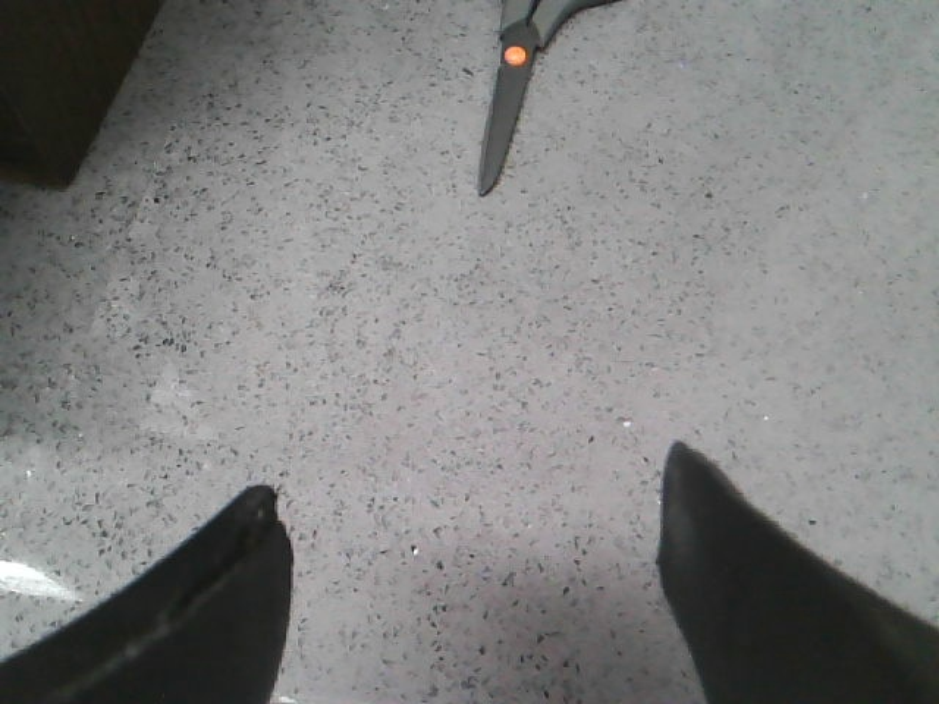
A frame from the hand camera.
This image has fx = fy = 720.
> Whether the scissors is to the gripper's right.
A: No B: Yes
B
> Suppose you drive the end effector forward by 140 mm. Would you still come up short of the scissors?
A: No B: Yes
B
